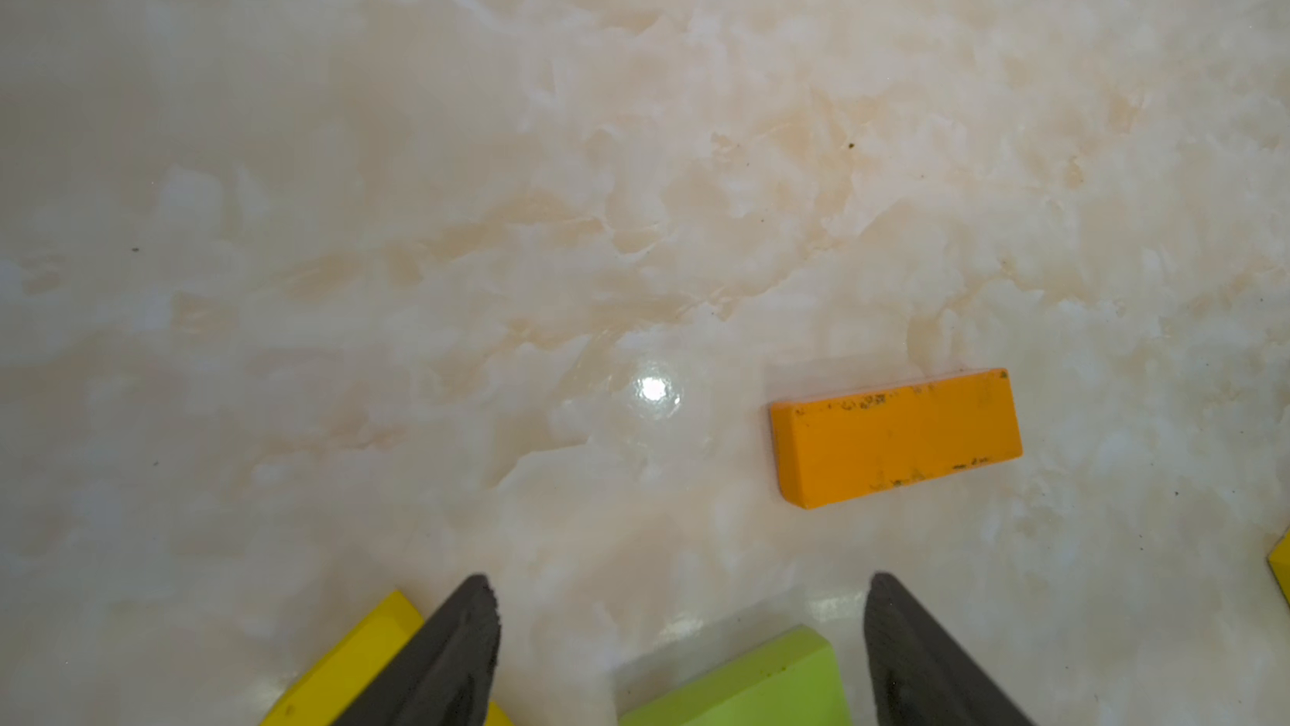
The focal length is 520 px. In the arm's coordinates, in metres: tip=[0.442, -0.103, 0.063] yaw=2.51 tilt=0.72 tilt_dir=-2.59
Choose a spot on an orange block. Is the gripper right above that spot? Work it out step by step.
Orange block: pixel (897, 437)
Going straight down, the gripper lands at: (624, 542)
Error right in the image: about 0.082 m
Error up in the image: about 0.027 m
Image right, in the arm's axes = (cos(yaw), sin(yaw)) = (cos(2.51), sin(2.51)) = (-0.807, 0.590)
Image up, in the arm's axes = (-sin(yaw), cos(yaw)) = (-0.590, -0.807)
Move = error right * image right + error up * image up = 0.082 * (-0.807, 0.590) + 0.027 * (-0.590, -0.807) = (-0.082, 0.027) m
New position = tip + move = (0.442, -0.103) + (-0.082, 0.027) = (0.360, -0.076) m
Distance to move = sqrt((-0.082)^2 + 0.027^2) = 0.086 m
Lined up (within 0.02 m)? 0.086 >= 0.02, so no
